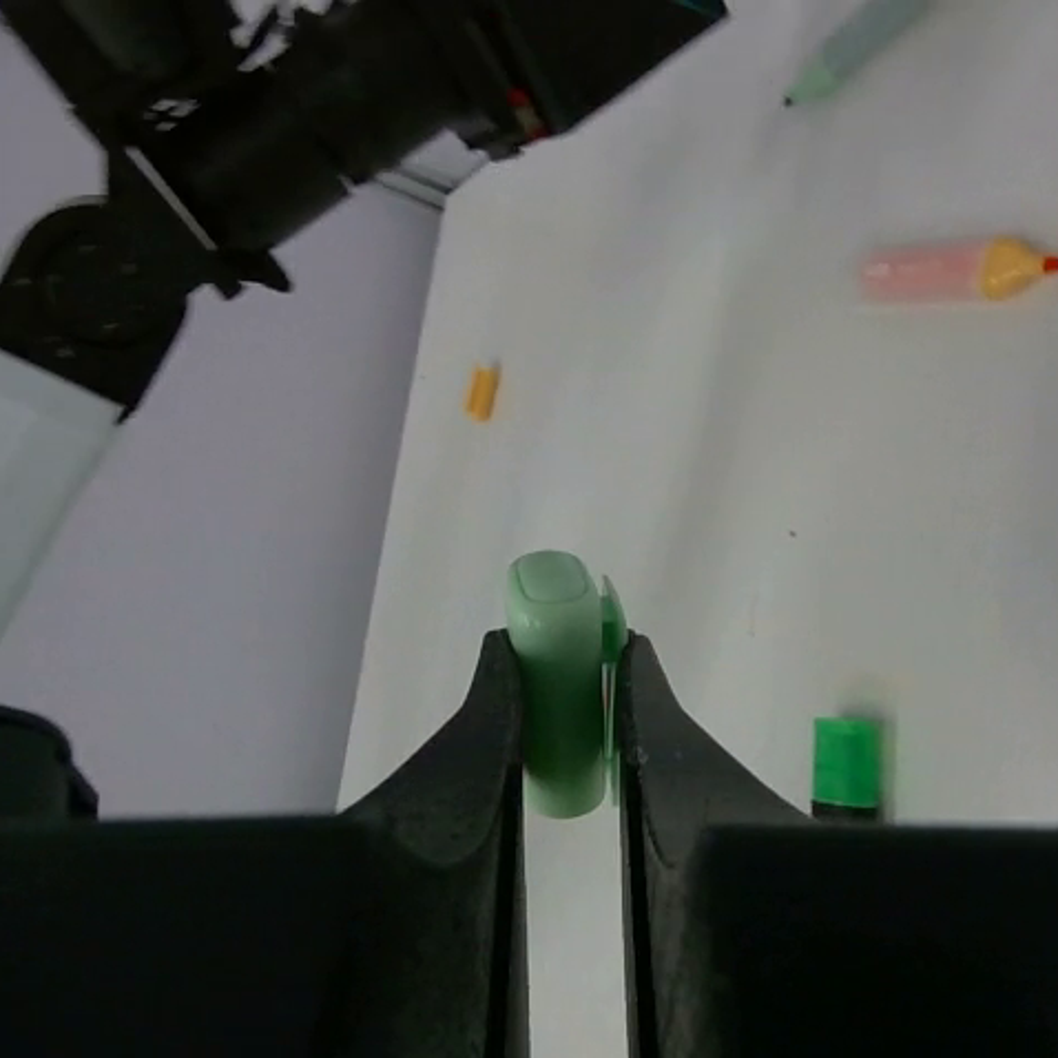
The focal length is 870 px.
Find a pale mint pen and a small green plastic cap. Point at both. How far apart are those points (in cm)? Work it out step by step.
Pale mint pen: pixel (839, 56), depth ≈ 41.4 cm
Small green plastic cap: pixel (848, 764), depth ≈ 32.6 cm
Difference across the image ≈ 31.8 cm
Depth difference = 41.4 - 32.6 = 8.8 cm
Total distance = √(difference across the image² + depth difference²) = √(31.8² + 8.8²) = 33.0 cm
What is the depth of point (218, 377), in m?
0.819
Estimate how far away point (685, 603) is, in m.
0.445
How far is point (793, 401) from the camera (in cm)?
40.8
